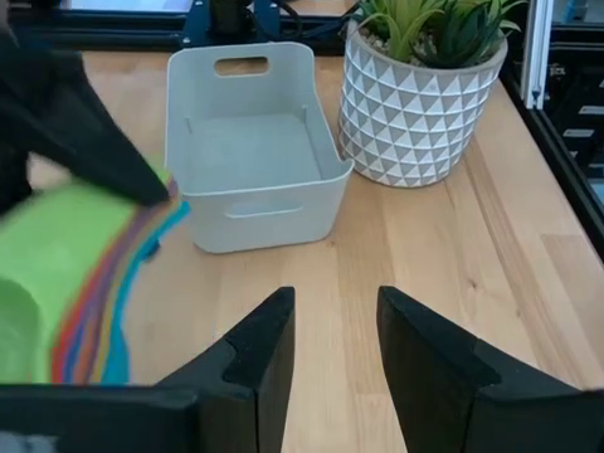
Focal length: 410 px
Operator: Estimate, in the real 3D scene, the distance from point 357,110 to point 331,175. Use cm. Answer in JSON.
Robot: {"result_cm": 6}
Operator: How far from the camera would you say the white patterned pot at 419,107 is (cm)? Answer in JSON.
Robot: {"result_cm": 33}
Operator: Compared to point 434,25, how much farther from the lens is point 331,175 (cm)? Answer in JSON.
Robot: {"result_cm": 5}
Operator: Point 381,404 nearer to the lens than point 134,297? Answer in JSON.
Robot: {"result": true}
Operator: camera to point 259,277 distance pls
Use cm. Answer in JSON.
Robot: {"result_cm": 33}
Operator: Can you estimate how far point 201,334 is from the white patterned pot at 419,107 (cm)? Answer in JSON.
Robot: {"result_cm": 24}
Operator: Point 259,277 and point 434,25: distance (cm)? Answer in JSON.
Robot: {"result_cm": 23}
